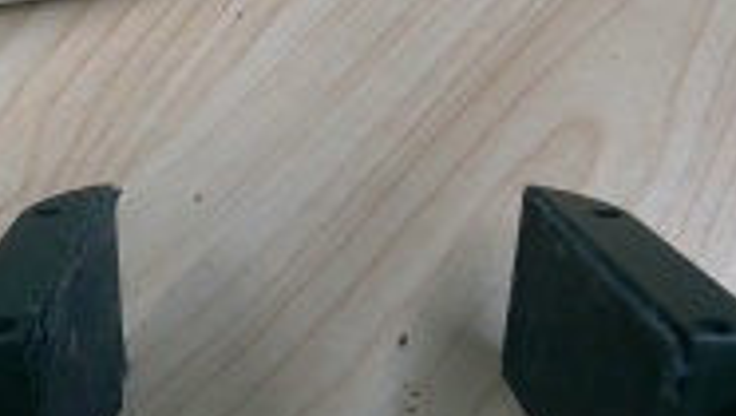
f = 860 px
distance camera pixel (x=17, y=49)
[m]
approx. 0.127 meters
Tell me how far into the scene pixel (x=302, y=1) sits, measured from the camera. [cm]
approx. 13.8 centimeters
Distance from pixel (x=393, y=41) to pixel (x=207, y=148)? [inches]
approx. 1.4 inches
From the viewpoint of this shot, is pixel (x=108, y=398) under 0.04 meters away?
nope
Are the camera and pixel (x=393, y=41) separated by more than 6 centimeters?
yep
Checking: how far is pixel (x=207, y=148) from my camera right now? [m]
approx. 0.121 meters
